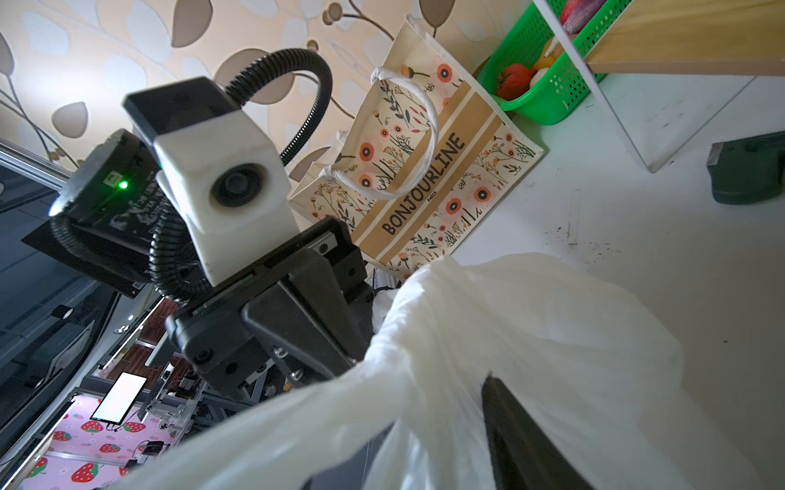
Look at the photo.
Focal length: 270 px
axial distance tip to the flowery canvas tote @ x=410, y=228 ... 0.42 meters
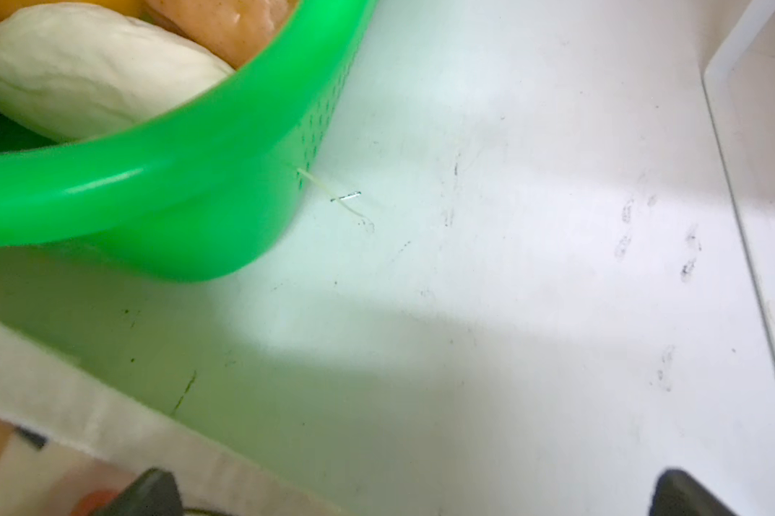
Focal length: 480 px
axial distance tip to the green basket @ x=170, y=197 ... 0.02 meters
